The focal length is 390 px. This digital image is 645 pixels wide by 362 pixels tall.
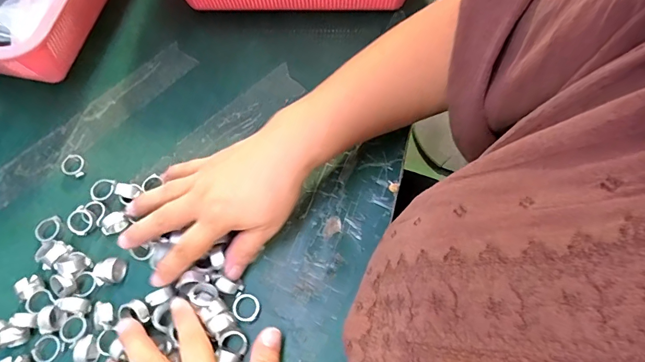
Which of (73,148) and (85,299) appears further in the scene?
(73,148)

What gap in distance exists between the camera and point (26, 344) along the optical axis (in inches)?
12.26

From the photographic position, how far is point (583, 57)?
0.216 m

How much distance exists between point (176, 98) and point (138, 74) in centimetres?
5.9

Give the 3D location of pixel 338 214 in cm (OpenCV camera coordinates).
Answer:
(1.4, 3.0, 35.1)

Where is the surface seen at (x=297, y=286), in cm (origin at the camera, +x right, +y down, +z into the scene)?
(-2.1, 8.8, 32.7)

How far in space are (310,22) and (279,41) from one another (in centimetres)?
4.4

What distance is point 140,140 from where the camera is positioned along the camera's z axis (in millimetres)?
384

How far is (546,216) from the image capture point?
18.4 cm

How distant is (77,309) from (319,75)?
0.999ft

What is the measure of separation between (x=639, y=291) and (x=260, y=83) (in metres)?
0.355

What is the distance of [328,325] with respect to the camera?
1.030 ft

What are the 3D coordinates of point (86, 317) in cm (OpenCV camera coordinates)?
(-18.9, 11.0, 31.1)

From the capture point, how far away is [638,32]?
0.613 feet

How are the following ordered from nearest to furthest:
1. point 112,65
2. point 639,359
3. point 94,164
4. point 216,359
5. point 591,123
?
point 639,359 < point 591,123 < point 216,359 < point 94,164 < point 112,65

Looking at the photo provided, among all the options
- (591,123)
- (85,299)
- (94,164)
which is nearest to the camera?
(591,123)

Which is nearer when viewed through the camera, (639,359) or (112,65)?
(639,359)

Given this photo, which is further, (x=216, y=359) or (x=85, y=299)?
(x=85, y=299)

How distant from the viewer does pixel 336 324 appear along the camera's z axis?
314 millimetres

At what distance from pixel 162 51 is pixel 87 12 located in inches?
3.34

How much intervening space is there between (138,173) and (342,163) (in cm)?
19.4

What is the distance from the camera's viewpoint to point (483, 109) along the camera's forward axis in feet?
0.941

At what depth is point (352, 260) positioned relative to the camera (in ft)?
1.099
